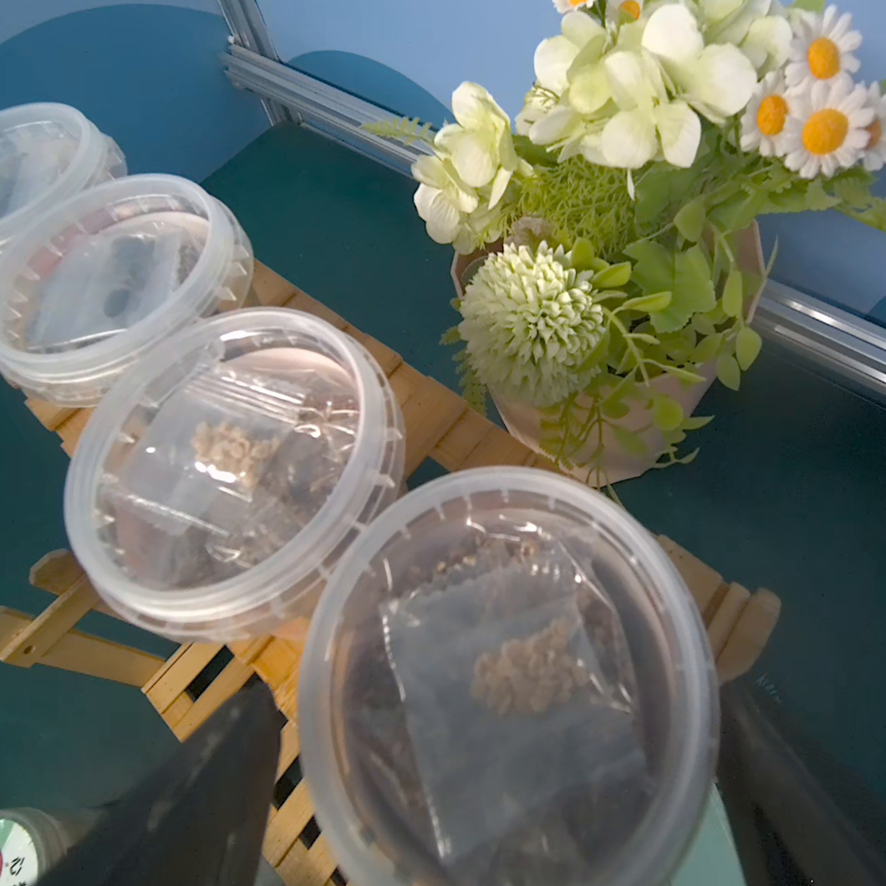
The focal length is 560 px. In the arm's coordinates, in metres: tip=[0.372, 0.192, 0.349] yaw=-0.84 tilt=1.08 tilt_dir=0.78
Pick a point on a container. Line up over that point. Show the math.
Container: pixel (511, 703)
Going straight down, the gripper lands at: (490, 728)
Offset right in the image ≈ 0.003 m
Offset up in the image ≈ 0.004 m
Image right, in the arm's axes = (cos(yaw), sin(yaw)) = (cos(-0.84), sin(-0.84)) = (0.667, -0.745)
Image up, in the arm's axes = (-sin(yaw), cos(yaw)) = (0.745, 0.667)
Move = offset right × image right + offset up × image up = 0.003 × (0.667, -0.745) + 0.004 × (0.745, 0.667) = (0.005, 0.000) m
Goal = tip + move = (0.372, 0.192) + (0.005, 0.000) = (0.377, 0.192) m
Distance to move = √(0.005² + 0.000²) = 0.005 m
Lined up before the move (within 0.02 m)? 0.005 < 0.02, so yes
